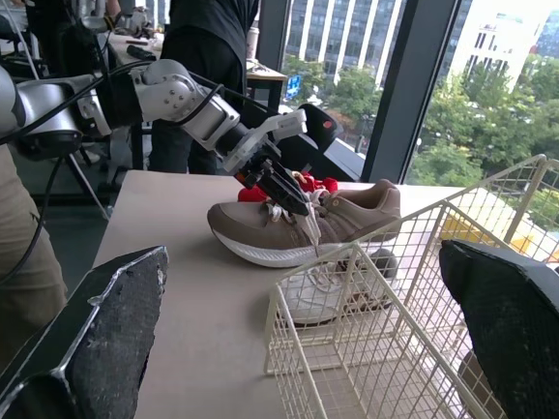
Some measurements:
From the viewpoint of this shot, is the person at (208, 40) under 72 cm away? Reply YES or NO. NO.
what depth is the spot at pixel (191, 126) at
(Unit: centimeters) 44.8 cm.
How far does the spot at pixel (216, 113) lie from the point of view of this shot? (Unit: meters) 0.441 m.
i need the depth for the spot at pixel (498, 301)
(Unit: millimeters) 78 mm.
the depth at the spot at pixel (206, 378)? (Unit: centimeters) 33.3 cm.
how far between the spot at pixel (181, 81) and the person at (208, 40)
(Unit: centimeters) 61.1 cm.
